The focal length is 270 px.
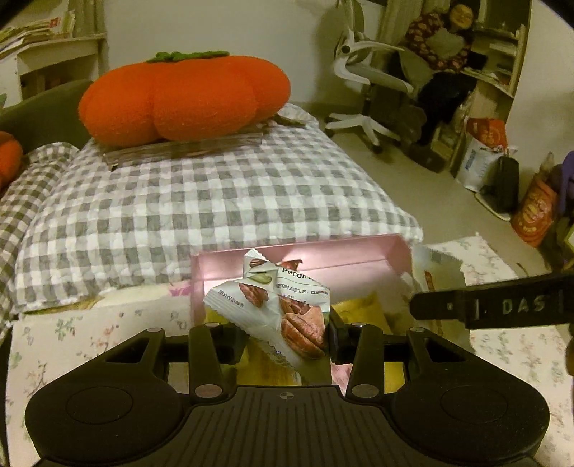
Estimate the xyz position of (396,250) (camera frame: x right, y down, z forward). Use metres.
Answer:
(0.142, 0.002, 0.332)

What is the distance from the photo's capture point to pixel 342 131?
5.651 feet

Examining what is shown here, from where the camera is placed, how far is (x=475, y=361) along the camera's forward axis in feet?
0.206

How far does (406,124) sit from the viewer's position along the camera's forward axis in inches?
47.98

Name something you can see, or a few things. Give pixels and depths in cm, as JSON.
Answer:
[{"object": "white pecan snack packet", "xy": [283, 305], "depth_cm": 12.3}, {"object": "open pink box", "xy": [358, 251], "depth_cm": 32.9}, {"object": "big orange plush pumpkin", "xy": [187, 96], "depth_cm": 27.6}, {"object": "white office chair", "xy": [365, 79], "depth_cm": 128.0}, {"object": "grey checked cushion", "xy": [215, 200], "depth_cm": 29.7}]

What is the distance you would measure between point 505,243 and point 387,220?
4.019ft

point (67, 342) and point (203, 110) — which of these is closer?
point (67, 342)

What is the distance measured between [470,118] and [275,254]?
1680 millimetres

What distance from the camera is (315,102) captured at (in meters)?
1.959

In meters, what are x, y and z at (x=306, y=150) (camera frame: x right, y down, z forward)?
(0.031, -0.161, 0.419)

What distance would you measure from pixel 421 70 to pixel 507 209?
96.1 centimetres

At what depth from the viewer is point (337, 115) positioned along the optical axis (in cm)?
176.0

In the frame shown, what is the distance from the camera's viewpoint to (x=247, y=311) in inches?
4.67

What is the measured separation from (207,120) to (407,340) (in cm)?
32.2

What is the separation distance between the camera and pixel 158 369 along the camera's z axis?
7.1cm

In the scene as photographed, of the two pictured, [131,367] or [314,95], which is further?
[314,95]

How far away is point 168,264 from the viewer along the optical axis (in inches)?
10.92

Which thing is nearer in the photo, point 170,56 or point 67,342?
point 67,342
